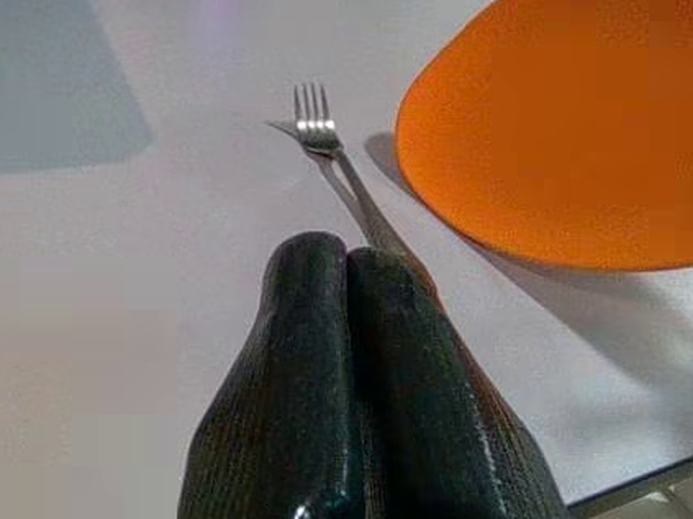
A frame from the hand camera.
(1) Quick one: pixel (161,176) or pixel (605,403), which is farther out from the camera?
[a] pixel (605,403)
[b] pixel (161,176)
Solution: [b] pixel (161,176)
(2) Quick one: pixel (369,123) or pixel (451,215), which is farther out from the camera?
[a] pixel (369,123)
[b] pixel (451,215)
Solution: [a] pixel (369,123)
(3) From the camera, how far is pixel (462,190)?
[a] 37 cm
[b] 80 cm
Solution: [a] 37 cm
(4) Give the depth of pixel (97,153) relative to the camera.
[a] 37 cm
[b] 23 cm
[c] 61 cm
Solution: [a] 37 cm
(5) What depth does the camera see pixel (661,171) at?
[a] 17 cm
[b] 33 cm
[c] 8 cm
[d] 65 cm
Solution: [b] 33 cm
